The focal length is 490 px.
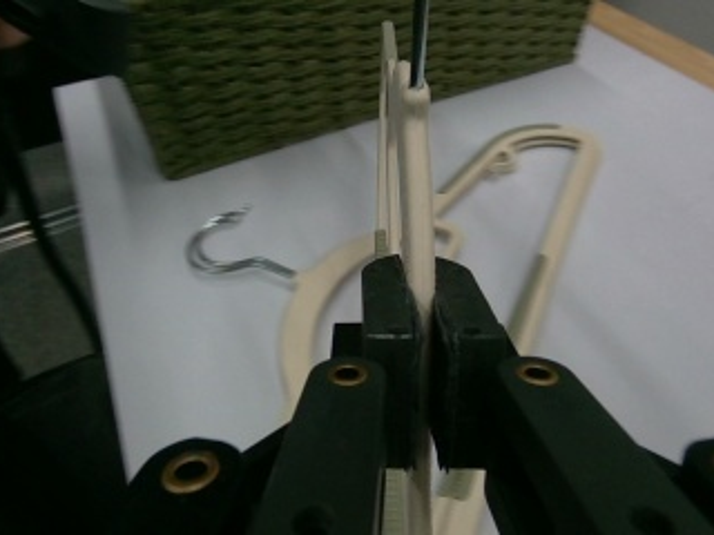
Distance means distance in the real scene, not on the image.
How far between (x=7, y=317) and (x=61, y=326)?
14.3cm

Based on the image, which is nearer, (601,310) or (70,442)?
(601,310)

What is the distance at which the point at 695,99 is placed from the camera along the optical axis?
1.274 ft

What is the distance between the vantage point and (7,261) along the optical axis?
122.9 cm

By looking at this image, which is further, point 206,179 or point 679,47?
point 679,47

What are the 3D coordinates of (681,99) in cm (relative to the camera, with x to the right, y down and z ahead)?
(26.7, -13.9, 38.9)

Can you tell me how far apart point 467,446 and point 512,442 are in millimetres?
15

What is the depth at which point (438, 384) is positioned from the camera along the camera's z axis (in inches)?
3.25

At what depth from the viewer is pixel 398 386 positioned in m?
0.079

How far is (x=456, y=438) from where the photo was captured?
0.079 m

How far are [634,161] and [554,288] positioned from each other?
0.141 meters

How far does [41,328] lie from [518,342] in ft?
3.792

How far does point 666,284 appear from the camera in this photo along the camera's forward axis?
271 millimetres

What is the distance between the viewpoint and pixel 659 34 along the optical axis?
494 mm

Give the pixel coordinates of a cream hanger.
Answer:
(413, 168)

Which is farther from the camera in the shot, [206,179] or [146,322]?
[206,179]

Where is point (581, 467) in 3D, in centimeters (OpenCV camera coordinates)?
(2.5, 2.2, 5.3)

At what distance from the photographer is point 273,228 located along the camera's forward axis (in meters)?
0.315
